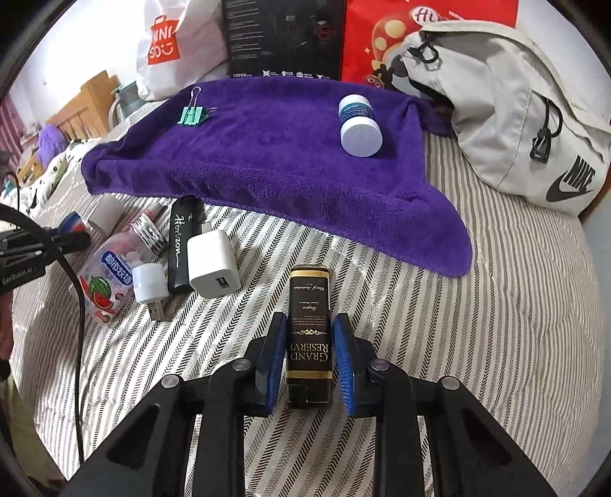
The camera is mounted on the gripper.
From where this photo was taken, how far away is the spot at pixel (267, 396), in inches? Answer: 2.6
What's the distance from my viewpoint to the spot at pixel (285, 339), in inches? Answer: 4.2
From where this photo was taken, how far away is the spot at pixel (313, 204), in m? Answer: 0.135
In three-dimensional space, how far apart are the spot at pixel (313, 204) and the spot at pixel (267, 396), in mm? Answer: 104
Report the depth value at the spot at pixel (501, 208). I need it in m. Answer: 0.177
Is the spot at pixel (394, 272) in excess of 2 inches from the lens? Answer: yes
